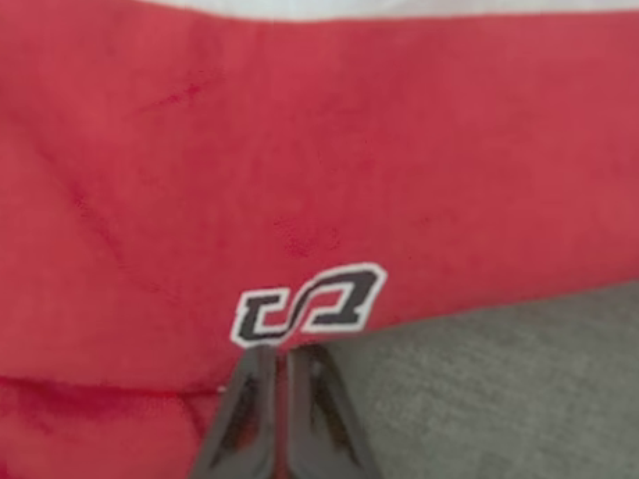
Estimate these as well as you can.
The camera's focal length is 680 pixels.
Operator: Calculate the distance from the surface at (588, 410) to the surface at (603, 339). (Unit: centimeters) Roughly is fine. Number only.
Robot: 1
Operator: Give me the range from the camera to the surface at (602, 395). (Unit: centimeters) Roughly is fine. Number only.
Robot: 9
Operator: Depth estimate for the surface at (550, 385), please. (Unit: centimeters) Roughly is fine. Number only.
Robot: 9
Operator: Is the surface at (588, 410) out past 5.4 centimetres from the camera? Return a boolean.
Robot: True
